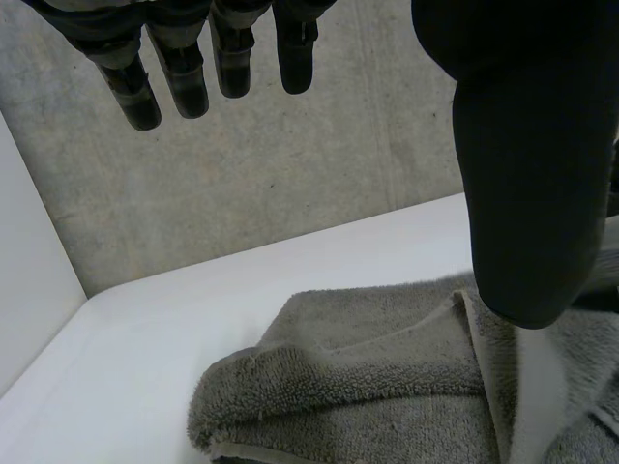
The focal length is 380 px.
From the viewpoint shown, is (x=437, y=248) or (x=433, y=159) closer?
(x=437, y=248)

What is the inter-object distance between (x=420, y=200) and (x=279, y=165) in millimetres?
271

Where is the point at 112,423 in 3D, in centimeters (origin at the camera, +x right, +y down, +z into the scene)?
(-18.6, 17.8, 35.4)

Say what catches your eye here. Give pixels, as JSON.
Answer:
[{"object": "towel", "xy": [367, 386]}]

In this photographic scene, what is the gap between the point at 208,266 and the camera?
0.647 metres

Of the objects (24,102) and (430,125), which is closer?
(24,102)

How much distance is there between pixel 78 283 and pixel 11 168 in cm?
20.2

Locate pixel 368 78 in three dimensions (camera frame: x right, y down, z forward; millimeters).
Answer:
(96, -262, 633)

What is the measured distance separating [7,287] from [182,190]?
0.891 feet

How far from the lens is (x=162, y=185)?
0.627m

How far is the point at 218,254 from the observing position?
26.59 inches

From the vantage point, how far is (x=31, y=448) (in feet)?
1.128

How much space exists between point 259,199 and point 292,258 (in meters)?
0.129

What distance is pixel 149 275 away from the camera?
664mm

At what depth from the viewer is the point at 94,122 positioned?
58.4 cm

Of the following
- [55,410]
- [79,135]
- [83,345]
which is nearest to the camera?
[55,410]

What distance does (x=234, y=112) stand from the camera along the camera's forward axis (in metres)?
0.613

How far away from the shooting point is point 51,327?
1.726 ft
